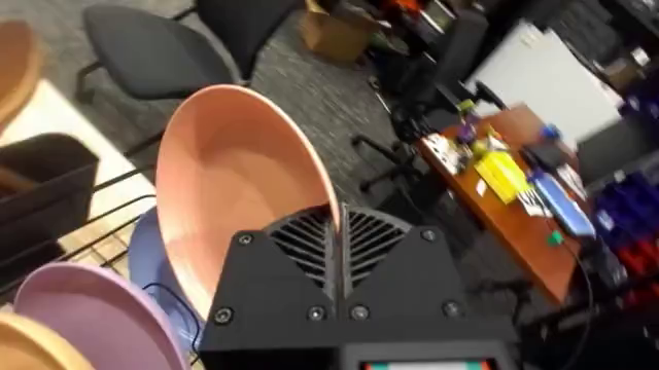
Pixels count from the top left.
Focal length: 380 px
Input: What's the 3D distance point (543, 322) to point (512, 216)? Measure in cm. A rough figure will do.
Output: Approximately 125 cm.
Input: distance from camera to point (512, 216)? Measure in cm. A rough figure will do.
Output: Approximately 135 cm.
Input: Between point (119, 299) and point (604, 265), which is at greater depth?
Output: Point (604, 265).
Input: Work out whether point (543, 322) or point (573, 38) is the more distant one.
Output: Point (573, 38).
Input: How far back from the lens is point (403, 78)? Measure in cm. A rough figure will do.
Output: Approximately 313 cm.
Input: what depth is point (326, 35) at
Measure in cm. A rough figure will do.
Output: Approximately 305 cm.
